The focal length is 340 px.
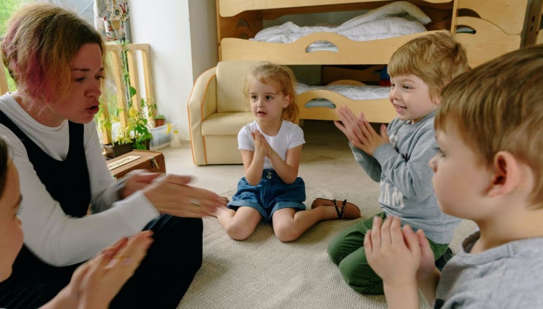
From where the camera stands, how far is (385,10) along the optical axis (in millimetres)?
2467

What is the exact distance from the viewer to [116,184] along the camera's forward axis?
102 cm

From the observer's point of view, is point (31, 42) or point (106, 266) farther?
point (31, 42)

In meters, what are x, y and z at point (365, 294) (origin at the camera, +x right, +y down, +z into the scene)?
(0.30, 0.45, 1.11)

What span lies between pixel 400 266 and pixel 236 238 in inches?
38.2

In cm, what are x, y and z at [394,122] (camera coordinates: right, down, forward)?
(43, -11, 119)

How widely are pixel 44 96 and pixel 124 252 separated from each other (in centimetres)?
48

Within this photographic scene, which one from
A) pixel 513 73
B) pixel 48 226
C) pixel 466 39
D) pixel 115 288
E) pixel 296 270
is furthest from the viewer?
pixel 466 39

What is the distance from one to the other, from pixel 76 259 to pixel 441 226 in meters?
0.98

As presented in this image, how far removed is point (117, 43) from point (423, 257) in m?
2.77

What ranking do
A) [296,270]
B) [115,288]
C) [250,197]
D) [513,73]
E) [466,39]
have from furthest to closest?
1. [466,39]
2. [250,197]
3. [296,270]
4. [115,288]
5. [513,73]

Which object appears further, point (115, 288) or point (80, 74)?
point (80, 74)

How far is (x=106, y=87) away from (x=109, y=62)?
0.27 ft

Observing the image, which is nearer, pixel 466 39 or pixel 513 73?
pixel 513 73

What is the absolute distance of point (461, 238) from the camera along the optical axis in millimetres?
1420

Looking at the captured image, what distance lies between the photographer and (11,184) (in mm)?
494

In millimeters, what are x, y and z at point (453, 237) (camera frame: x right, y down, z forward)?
(766, 347, 1442)

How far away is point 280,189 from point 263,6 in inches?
68.1

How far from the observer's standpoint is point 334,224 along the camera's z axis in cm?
157

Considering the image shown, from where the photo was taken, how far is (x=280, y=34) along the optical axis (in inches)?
107

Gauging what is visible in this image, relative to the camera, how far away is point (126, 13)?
269 centimetres

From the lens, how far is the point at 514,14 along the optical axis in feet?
7.14

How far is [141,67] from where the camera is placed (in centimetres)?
295
